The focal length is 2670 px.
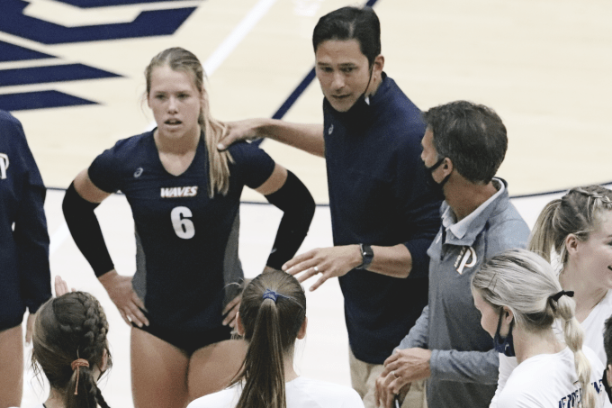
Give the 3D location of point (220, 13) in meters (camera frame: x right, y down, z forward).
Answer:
(-0.80, -1.77, 24.86)

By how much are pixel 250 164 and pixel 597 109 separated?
10479 millimetres

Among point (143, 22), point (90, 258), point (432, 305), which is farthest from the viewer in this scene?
point (143, 22)

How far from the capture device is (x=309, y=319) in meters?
15.7

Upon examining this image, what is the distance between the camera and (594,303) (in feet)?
32.0

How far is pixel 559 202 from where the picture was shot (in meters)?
9.91

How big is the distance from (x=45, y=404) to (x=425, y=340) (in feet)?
8.74

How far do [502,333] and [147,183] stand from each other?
3.04 metres

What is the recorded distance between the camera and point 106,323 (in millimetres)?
8085

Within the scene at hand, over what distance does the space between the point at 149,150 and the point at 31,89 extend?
11.1 metres

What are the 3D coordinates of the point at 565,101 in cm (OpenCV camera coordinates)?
(211, -83, 2170)

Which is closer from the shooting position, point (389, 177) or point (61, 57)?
point (389, 177)

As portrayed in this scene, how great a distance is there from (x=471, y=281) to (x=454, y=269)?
309mm

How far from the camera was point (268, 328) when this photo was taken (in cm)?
788

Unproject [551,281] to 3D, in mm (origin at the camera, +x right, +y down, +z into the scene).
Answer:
(771, 243, 8402)

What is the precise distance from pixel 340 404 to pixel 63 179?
11.4 meters

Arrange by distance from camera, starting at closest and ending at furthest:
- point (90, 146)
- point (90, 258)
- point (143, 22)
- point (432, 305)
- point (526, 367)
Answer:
point (526, 367) < point (432, 305) < point (90, 258) < point (90, 146) < point (143, 22)

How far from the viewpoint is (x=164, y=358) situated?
11.3 meters

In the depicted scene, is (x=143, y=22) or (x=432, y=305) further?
(x=143, y=22)

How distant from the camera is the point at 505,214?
383 inches

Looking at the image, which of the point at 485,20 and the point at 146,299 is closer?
the point at 146,299

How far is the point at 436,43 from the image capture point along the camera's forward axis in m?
23.7

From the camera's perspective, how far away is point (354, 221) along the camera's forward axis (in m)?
11.2
